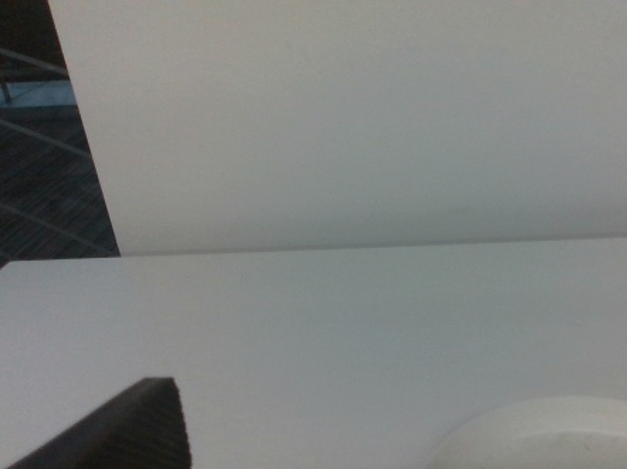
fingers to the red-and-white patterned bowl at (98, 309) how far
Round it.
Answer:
Not in view.
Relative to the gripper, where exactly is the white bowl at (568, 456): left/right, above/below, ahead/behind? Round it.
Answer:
Right 3 inches / down 6 inches / forward 7 inches.
